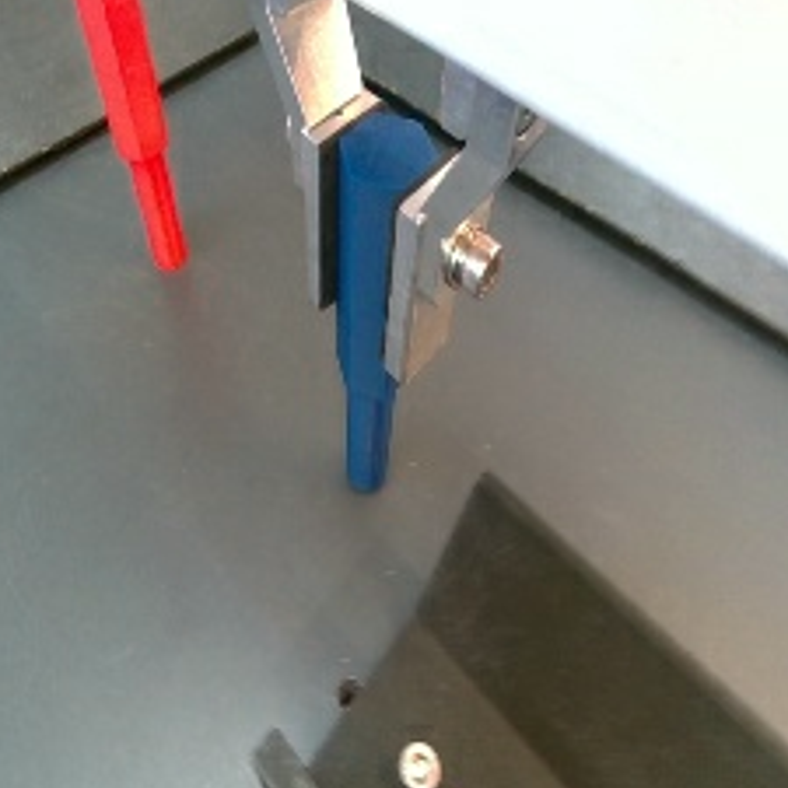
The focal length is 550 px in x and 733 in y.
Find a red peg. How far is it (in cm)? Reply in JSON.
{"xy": [110, 1], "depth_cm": 18.5}
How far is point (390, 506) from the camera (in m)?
0.20
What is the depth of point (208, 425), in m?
0.21
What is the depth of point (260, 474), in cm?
20.2
